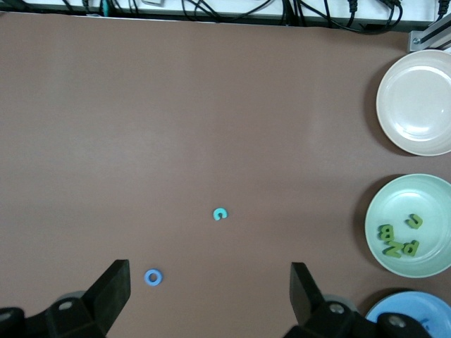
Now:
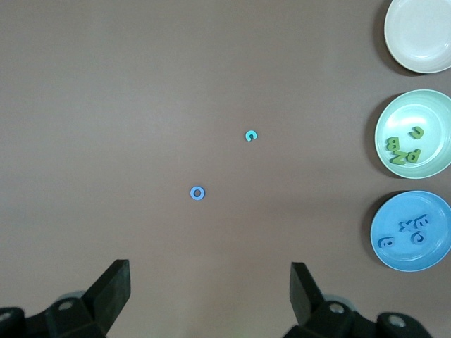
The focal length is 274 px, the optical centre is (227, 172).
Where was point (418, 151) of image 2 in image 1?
[416, 242]
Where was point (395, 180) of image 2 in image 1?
[389, 277]
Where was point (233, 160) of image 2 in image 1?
[198, 240]
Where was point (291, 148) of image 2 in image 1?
[267, 230]
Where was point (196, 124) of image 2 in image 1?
[157, 197]
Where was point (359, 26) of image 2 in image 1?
[349, 98]
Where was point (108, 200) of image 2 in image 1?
[45, 279]
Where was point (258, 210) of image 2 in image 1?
[224, 302]
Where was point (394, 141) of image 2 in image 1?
[387, 230]
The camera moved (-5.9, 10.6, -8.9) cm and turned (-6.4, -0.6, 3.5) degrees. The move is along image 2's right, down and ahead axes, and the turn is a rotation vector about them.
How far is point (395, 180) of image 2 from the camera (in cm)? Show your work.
Match in image 1: (389, 277)
Lens distortion: small
Without the rotation = (389, 277) rotated by (6.4, 0.6, -3.5) degrees = (392, 234)
Parallax in y = 234 - 180 = 54 px
Pixels from centre = 234 - 172 = 62 px
Depth = (focal length · move down - pixels from centre · move ahead) / parallax = (274 · 10.6 - 62 · (-8.9)) / 54 = (2904.4 - (-551.8)) / 54 = 3456.2 / 54 = 64.0 cm
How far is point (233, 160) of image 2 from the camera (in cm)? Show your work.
Match in image 1: (198, 240)
Lens distortion: small
Without the rotation = (198, 240) rotated by (6.4, 0.6, -3.5) degrees = (205, 210)
Parallax in y = 210 - 160 = 50 px
Pixels from centre = 210 - 172 = 38 px
Depth = (focal length · move down - pixels from centre · move ahead) / parallax = (274 · 10.6 - 38 · (-8.9)) / 50 = (2904.4 - (-338.2)) / 50 = 3242.6 / 50 = 64.9 cm
